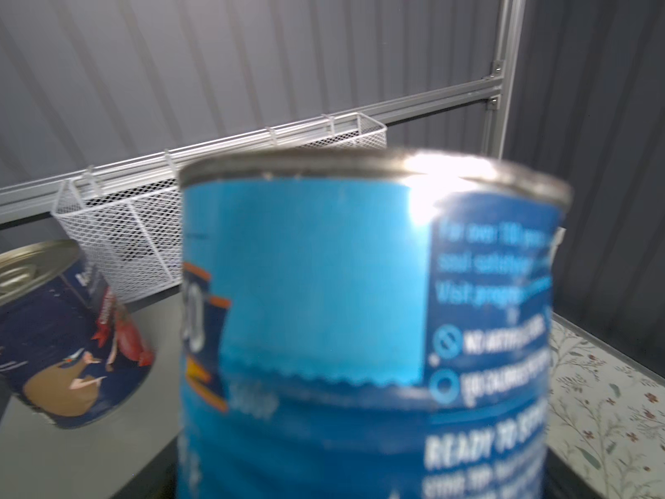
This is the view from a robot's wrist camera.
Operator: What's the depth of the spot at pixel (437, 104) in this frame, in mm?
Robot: Around 545 mm
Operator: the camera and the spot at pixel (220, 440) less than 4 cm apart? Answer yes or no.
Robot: No
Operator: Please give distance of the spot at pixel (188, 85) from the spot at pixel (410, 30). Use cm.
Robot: Around 37.2 cm
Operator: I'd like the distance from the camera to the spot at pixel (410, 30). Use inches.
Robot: Around 18.9 in
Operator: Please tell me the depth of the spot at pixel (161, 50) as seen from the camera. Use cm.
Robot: Around 35.6 cm
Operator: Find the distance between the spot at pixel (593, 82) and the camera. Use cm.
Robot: Around 46.8 cm
